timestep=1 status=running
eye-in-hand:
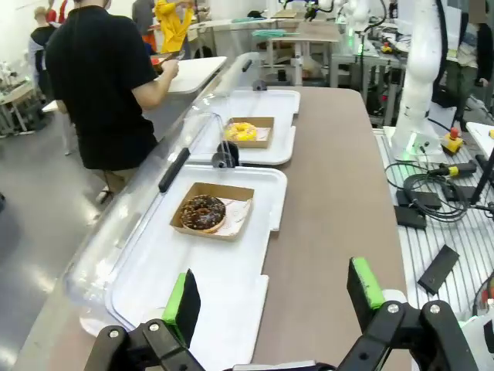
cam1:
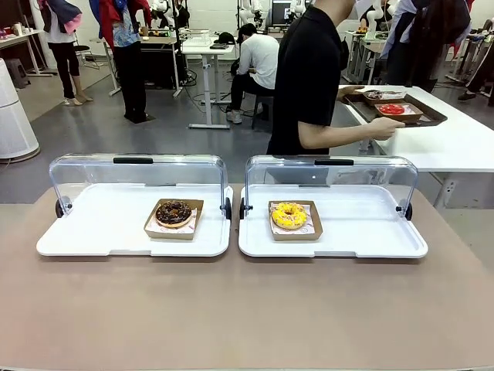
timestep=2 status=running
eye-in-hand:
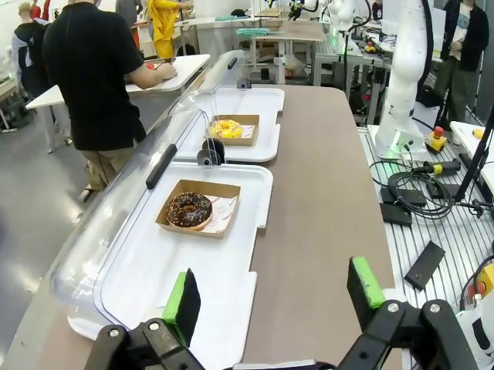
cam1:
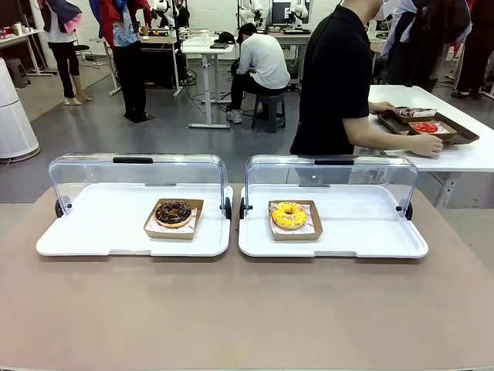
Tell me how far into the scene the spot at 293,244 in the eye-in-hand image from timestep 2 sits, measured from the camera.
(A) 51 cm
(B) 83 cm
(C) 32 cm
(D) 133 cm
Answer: (A) 51 cm
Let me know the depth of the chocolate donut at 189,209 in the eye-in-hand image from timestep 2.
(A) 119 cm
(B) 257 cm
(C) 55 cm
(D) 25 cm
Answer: (C) 55 cm
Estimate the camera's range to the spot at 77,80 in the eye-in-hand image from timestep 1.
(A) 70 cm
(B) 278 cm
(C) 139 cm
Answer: (A) 70 cm
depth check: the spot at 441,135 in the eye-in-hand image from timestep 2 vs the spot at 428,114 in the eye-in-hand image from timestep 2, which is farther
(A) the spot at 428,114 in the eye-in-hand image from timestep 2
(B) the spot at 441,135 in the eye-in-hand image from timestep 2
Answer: (A) the spot at 428,114 in the eye-in-hand image from timestep 2
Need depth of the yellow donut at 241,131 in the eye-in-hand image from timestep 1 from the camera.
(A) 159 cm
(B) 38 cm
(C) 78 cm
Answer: (C) 78 cm
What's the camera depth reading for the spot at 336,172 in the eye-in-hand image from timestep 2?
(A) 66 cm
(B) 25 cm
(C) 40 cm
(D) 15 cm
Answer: (A) 66 cm
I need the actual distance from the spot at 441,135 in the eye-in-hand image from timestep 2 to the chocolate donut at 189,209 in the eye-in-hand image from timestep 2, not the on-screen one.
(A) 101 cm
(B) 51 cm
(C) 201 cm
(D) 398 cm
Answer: (A) 101 cm
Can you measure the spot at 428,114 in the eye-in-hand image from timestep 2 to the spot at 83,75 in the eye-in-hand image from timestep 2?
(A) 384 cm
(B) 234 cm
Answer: (B) 234 cm
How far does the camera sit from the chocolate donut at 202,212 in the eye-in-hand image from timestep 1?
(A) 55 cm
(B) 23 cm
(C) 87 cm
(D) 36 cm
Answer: (A) 55 cm
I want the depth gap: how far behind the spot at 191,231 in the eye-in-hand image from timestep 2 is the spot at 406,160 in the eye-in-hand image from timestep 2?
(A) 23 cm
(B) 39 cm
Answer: (B) 39 cm
